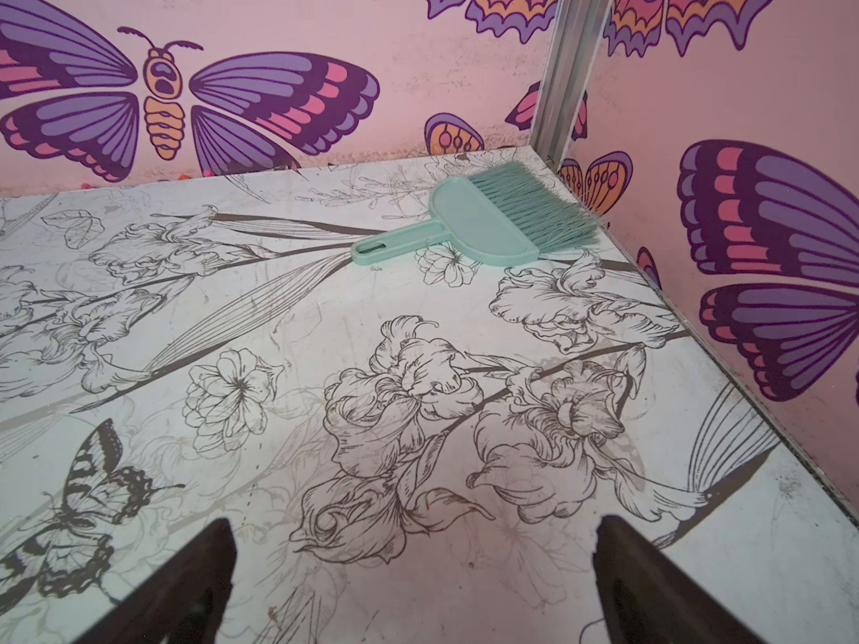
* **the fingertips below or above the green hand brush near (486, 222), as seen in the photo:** Below.
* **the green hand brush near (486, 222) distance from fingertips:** 26.7 centimeters.
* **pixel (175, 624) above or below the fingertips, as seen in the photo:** Below.
